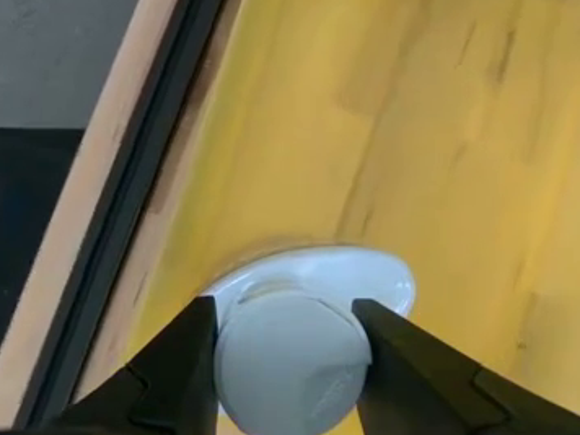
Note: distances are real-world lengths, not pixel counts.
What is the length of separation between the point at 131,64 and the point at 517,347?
24.3 centimetres

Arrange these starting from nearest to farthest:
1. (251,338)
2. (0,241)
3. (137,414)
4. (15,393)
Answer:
(137,414)
(251,338)
(15,393)
(0,241)

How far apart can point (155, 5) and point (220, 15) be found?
3.5cm

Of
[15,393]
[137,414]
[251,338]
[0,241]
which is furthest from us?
[0,241]

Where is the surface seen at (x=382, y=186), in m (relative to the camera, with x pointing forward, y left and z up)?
(0.276, -0.046, 0.016)

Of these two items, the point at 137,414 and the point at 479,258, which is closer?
the point at 137,414

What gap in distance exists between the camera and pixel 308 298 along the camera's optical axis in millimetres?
91

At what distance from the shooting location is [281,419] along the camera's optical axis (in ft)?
0.294

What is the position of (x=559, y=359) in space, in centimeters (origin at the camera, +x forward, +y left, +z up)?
(27.0, -13.2, -7.0)

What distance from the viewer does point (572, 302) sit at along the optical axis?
0.897 feet

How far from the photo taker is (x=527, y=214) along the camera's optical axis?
0.277 meters

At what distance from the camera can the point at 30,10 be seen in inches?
45.95

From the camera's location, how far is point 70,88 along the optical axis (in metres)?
1.144

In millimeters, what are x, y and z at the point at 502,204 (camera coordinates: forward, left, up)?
(277, -106, 6)

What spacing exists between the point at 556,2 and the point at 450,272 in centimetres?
15.1

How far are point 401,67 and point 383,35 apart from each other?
20mm

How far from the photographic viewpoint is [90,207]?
0.861 feet

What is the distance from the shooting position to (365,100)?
28.0 cm

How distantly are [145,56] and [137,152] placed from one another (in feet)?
0.169

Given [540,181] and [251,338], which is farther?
[540,181]

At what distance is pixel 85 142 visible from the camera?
0.270 meters

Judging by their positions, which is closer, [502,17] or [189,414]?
[189,414]

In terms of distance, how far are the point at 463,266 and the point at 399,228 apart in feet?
0.120
